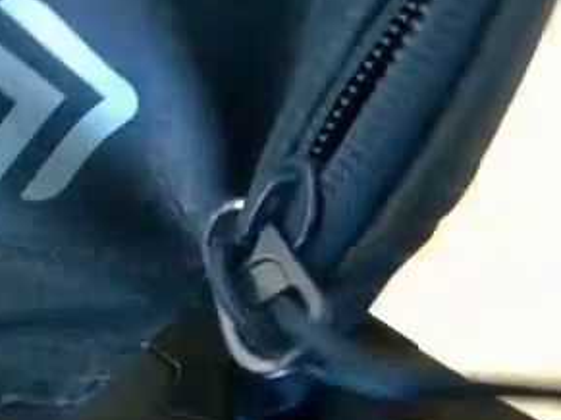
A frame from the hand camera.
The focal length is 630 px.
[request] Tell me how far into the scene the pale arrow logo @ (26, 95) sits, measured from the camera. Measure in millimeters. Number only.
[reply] 134
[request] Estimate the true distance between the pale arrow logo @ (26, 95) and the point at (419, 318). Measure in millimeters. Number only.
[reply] 103
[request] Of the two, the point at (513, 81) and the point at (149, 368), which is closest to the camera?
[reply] point at (149, 368)
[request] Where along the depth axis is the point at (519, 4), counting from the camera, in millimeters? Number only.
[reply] 134
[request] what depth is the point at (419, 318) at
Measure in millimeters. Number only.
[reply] 150
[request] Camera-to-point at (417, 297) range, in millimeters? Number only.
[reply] 149
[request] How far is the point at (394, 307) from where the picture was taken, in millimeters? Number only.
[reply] 149
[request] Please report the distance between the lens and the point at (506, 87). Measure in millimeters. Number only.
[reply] 139
